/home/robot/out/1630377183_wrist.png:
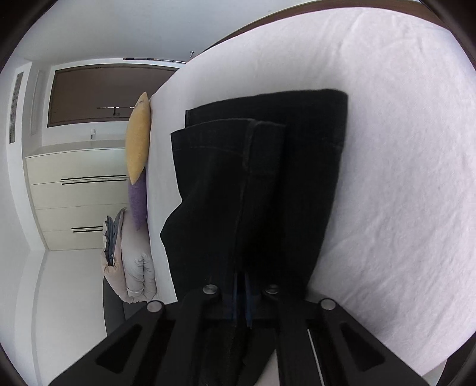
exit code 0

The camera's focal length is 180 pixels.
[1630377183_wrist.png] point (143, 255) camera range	41 inches.
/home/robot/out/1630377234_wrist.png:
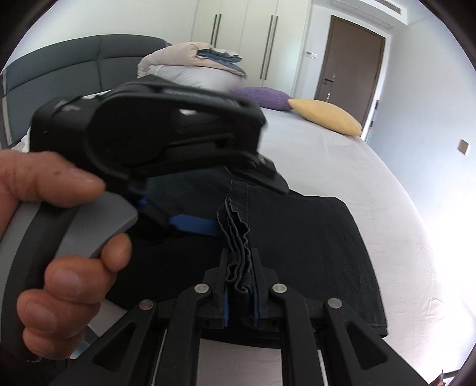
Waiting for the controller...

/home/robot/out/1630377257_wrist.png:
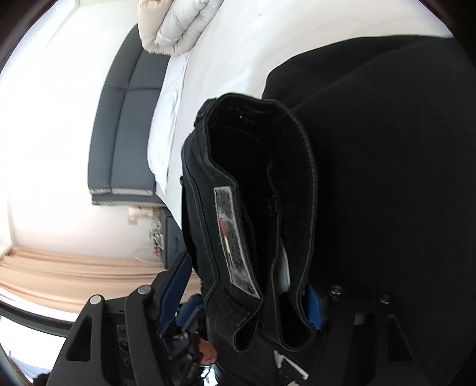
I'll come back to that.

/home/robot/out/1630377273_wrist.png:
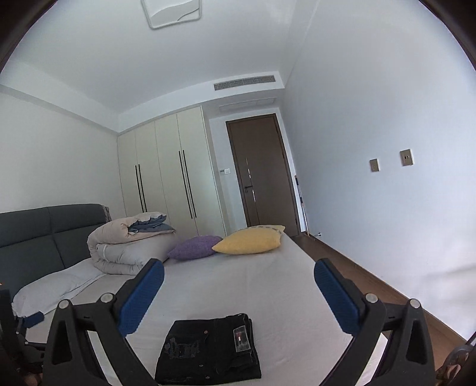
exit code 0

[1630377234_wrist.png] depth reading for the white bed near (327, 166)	18 inches.
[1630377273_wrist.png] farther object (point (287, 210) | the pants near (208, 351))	Point (287, 210).
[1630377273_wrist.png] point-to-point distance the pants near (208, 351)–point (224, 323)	4 inches.
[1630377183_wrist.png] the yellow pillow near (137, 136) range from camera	29 inches.
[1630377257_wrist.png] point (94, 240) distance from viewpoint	50 inches.
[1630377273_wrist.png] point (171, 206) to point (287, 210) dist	73 inches.
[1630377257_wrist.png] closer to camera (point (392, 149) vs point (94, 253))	Point (392, 149).
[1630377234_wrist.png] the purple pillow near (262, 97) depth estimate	42 inches.
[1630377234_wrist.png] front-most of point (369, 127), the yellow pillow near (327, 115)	The yellow pillow near (327, 115).
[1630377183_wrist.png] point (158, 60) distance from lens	68 inches.
